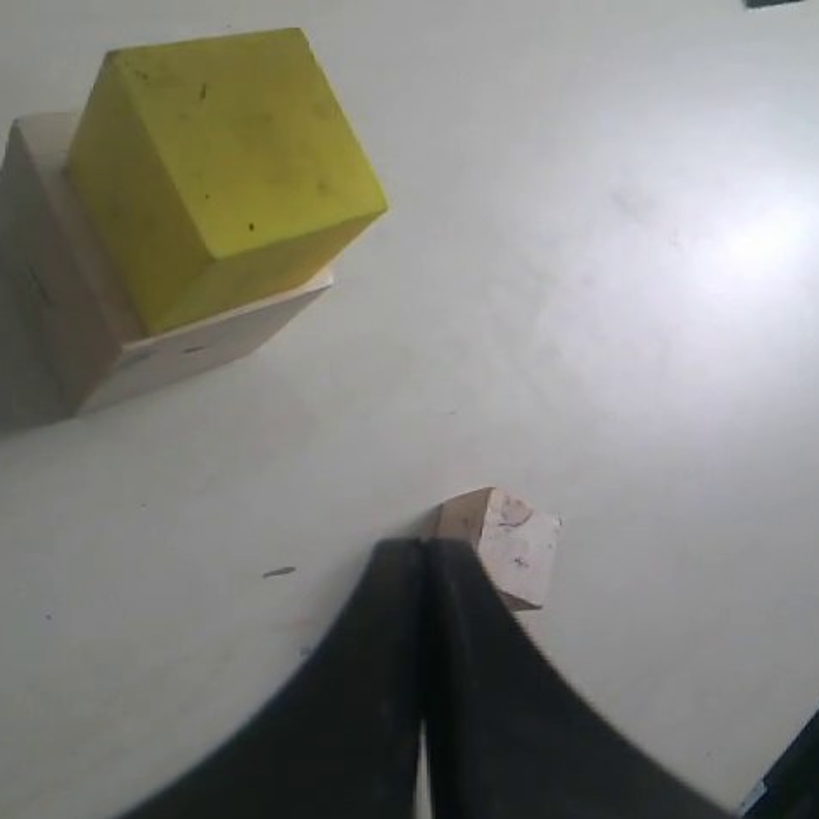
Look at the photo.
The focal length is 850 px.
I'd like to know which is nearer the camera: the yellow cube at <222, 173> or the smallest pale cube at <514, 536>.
The yellow cube
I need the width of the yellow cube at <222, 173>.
About 8.2 cm
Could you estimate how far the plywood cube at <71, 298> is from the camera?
About 27.6 cm
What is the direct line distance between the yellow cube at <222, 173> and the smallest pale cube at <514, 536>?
About 20.5 cm
